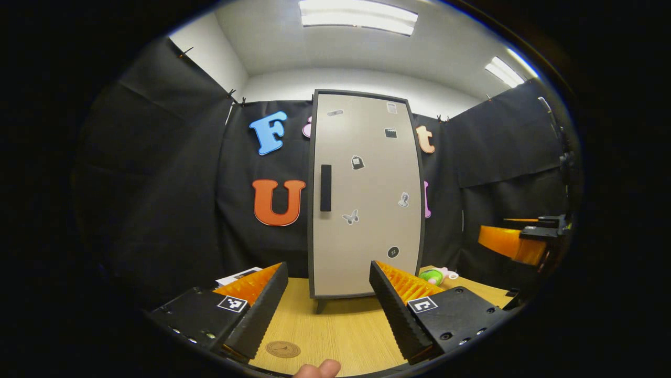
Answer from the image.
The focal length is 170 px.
The distance of the dark handle at (326, 187) from the cabinet at (367, 195) is about 4.9 inches.
Comparing the cabinet at (367, 195) and the point at (202, 116), the smaller distance from the camera belongs to the cabinet at (367, 195).
Of the two, the point at (263, 88) and the dark handle at (326, 187), the one nearest the camera is the dark handle at (326, 187).
Looking through the camera, the point at (339, 197) is about 19.0 inches away.
Of the point at (337, 269) and the point at (329, 147), the one farther from the camera is the point at (329, 147).
Looking through the camera, the point at (315, 157) is about 19.7 inches away.
The z-distance from the camera to the point at (429, 275) is 21.1 inches.
